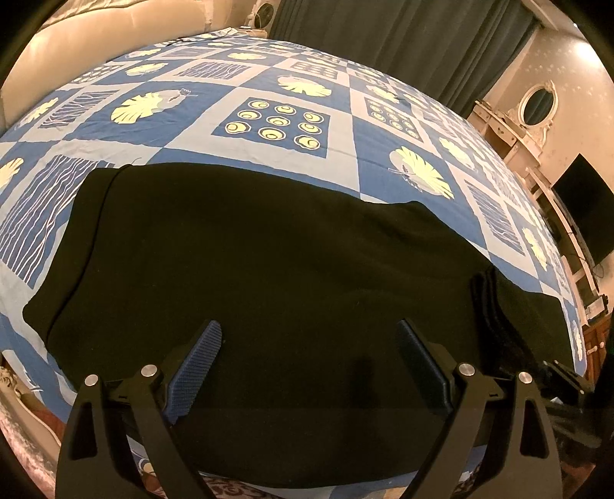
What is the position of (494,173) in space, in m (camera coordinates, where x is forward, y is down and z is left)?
(0.571, -0.279, -0.632)

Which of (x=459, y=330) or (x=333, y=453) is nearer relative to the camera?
(x=333, y=453)

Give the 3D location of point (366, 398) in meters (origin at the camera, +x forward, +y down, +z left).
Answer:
(0.110, 0.078, -0.033)

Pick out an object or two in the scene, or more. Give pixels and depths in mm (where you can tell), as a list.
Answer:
- dark screen (583, 207)
- oval mirror (537, 103)
- blue patterned sheet (268, 85): 381 mm

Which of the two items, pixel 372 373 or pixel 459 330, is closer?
pixel 372 373

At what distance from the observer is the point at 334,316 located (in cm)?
13.5

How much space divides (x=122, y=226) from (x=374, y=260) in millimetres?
187

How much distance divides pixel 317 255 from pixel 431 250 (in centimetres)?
11.4

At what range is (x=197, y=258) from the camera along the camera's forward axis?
0.13 m

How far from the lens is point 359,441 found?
0.307 ft

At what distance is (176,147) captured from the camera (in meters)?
0.21

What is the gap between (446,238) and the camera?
207 mm

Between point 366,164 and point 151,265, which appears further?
point 366,164

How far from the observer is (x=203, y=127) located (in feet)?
0.80

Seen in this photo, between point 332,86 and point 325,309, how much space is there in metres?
0.58

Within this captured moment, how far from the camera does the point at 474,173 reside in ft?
1.51

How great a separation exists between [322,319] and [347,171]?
189 mm

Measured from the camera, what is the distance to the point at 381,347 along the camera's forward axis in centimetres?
13.0
